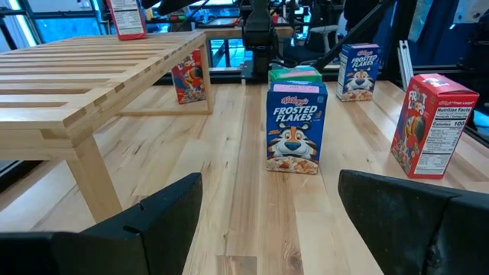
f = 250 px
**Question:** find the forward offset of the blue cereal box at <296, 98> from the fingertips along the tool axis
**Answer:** 0.217 meters

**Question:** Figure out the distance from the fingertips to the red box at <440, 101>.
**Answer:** 0.292 meters

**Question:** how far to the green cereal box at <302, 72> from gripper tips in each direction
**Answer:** 0.073 meters to the right / 0.023 meters up / 0.285 meters forward

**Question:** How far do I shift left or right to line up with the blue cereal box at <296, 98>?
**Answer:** 0.052 meters to the right

